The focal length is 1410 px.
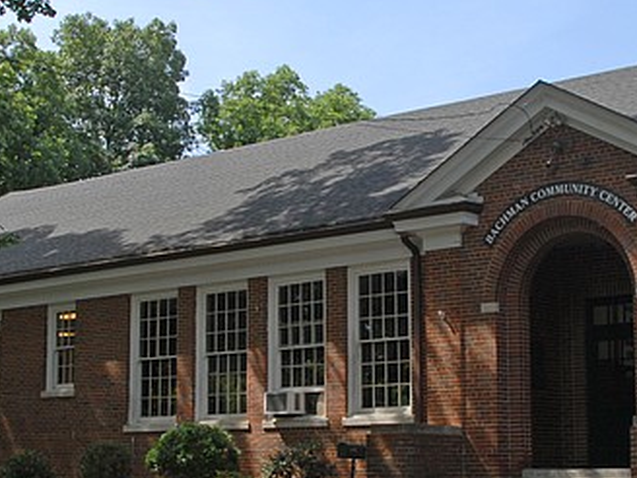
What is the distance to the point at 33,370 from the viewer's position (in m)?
25.6

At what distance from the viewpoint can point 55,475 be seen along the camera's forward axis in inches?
971

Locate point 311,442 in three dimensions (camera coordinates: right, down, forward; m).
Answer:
(-0.10, 3.01, 20.92)

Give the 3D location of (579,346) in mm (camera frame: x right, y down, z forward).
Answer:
(3789, 1563, 20393)

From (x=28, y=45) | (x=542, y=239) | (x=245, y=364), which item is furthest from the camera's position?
(x=28, y=45)

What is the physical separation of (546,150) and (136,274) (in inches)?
326

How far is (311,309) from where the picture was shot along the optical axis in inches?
860

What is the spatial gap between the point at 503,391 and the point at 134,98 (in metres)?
42.6

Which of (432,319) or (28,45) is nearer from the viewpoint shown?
(432,319)

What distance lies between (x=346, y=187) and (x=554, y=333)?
14.3ft

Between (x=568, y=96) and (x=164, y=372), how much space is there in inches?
354

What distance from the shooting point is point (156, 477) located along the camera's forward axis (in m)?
22.8

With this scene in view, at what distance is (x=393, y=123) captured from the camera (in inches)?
1026

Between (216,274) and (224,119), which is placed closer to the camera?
(216,274)

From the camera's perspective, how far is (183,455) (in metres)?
21.2

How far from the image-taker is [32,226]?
30110 mm

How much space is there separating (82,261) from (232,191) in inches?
123

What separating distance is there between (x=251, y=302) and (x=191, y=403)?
6.50 ft

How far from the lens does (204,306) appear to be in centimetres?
2325

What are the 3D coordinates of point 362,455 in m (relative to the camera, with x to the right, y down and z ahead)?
(0.58, 2.85, 18.55)

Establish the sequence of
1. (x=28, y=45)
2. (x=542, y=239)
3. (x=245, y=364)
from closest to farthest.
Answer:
(x=542, y=239), (x=245, y=364), (x=28, y=45)

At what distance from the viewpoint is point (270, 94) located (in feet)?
188
